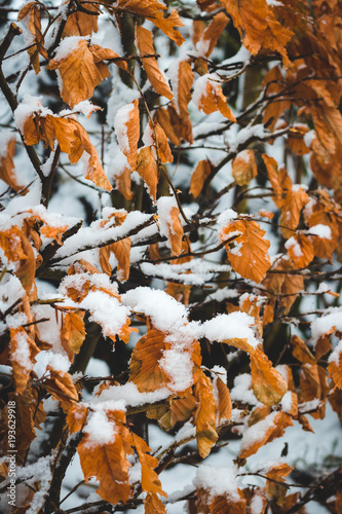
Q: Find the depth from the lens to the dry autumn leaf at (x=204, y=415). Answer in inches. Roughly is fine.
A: 18 in
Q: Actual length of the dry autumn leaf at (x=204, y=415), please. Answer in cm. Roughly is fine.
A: 7 cm
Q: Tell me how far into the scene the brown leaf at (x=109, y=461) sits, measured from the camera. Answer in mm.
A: 404 mm
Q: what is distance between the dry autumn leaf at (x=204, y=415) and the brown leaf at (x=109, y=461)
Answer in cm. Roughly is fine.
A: 9 cm
